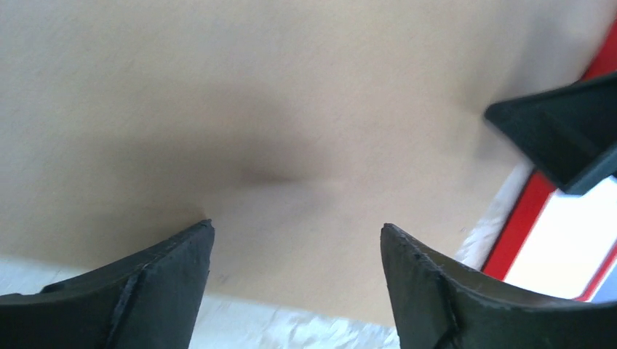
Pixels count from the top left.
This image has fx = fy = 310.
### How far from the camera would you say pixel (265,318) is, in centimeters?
20.0 centimeters from the camera.

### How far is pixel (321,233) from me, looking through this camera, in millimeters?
I'd estimate 192 millimeters.

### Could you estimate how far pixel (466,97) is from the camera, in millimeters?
It's 203 millimeters away.

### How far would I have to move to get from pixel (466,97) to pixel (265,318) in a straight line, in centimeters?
Somewhere around 19.4 centimeters.

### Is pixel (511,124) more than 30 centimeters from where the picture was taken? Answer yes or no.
no

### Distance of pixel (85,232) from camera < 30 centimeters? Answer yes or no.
yes

